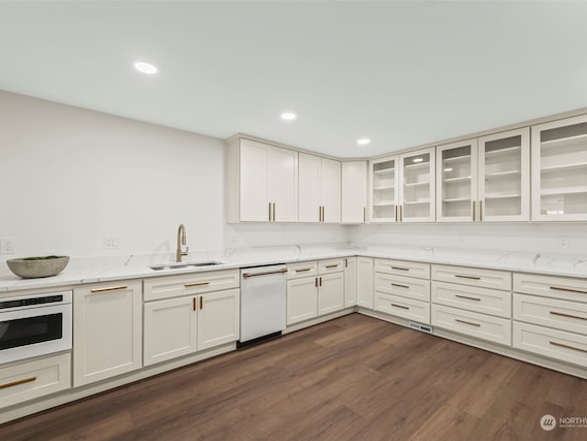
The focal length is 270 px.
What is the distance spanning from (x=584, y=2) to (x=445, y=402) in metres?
2.55

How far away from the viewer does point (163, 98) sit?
7.76 ft

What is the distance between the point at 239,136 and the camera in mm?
3249

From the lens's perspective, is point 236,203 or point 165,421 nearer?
point 165,421

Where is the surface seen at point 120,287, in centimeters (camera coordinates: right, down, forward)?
(-139, 54, 216)

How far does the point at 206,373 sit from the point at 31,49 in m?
2.72

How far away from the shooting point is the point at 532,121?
292 centimetres

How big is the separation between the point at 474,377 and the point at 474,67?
8.20ft

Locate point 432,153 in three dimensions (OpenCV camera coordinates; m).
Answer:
(1.86, -0.90, 3.72)

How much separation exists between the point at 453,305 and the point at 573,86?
2.25 metres

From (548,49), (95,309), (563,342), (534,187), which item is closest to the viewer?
(548,49)

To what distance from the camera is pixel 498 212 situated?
3293 millimetres

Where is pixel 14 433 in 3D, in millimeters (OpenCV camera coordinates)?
(-1780, 1355, 1702)

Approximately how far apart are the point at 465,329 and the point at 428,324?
1.29 ft

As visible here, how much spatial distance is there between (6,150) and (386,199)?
177 inches

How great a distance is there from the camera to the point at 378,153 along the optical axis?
425 cm

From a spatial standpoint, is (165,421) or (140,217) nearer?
(165,421)

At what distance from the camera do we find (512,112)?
107 inches

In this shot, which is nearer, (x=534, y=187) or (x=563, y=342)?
(x=563, y=342)

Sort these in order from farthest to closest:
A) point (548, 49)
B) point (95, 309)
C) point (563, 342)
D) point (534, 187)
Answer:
point (534, 187)
point (563, 342)
point (95, 309)
point (548, 49)

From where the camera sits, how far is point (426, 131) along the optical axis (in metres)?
3.27

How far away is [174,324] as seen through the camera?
244cm

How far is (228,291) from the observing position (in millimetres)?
2787
